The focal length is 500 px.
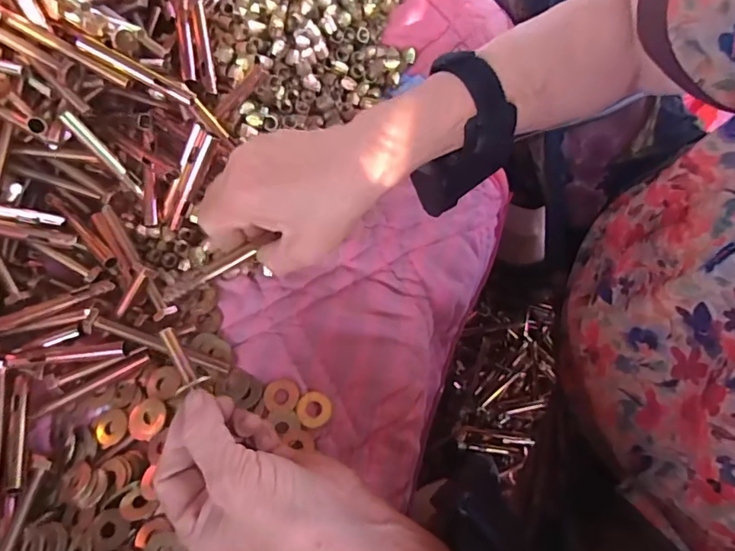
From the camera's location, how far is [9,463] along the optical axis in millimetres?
328

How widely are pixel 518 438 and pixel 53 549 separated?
1.910ft

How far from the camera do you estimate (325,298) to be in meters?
0.38

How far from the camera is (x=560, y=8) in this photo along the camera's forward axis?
30.9 centimetres

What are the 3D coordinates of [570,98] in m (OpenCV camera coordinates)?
(0.130, -0.113, 0.315)

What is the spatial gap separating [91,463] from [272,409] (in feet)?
0.41

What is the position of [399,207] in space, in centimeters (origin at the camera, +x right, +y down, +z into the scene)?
(2.5, -5.3, 38.5)

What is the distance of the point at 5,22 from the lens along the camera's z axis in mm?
361

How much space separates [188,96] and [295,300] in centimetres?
16.9

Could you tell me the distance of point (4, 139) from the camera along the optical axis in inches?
14.84

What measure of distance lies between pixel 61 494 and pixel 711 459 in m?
0.40

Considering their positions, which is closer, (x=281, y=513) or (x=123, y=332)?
(x=281, y=513)

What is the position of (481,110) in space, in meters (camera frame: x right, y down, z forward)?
(0.068, -0.098, 0.295)

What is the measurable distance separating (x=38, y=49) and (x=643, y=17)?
40.7 centimetres

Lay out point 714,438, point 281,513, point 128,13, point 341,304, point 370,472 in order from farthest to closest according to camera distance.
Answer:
point 128,13 > point 341,304 > point 370,472 > point 714,438 > point 281,513

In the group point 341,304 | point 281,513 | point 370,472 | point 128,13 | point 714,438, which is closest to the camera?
point 281,513

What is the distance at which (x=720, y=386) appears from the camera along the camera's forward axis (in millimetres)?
267

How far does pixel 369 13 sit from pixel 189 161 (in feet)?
0.70

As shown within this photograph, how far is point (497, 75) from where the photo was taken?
0.29m

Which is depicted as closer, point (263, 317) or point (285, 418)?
point (285, 418)

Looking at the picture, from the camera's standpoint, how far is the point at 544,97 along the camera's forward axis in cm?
29.9

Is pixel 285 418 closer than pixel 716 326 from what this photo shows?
No

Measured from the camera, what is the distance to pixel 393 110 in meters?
0.29
